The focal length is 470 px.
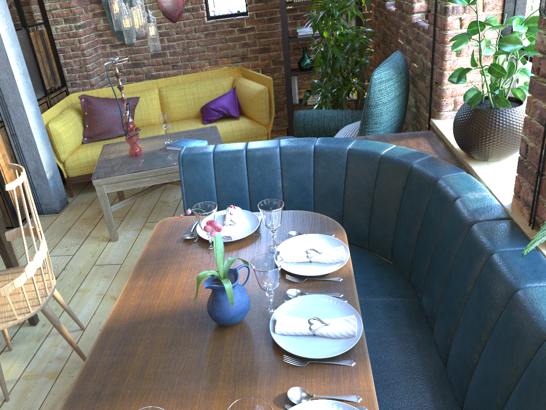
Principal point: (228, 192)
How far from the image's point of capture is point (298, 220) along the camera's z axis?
78.1 inches

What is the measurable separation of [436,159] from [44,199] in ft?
10.1

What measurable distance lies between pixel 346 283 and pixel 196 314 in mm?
508

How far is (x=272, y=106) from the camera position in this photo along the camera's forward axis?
13.6 ft

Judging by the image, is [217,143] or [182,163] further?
[217,143]

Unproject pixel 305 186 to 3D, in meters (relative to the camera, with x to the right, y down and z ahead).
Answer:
(0.39, -0.03, 2.35)

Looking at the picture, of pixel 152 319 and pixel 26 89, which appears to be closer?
pixel 152 319

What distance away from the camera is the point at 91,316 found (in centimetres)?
264

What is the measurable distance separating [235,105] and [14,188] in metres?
2.78

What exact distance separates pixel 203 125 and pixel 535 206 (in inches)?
126

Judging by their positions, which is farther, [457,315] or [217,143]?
[217,143]

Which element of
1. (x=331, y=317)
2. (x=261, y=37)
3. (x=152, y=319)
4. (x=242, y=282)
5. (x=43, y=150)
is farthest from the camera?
(x=261, y=37)

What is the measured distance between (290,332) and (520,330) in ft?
1.91

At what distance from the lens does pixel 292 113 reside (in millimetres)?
4497

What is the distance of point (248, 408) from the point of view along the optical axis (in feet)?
3.20

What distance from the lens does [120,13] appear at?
300cm

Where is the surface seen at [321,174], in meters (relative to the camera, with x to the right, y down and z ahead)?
(0.46, -0.09, 2.31)

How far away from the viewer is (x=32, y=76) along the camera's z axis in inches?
162

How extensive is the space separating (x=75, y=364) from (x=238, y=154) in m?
1.32

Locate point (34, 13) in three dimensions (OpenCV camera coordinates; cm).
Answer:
(-180, -167, 437)

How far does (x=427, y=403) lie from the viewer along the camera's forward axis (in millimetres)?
1457

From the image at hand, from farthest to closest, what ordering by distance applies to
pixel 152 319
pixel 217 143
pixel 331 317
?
pixel 217 143
pixel 152 319
pixel 331 317

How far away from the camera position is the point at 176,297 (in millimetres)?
1619
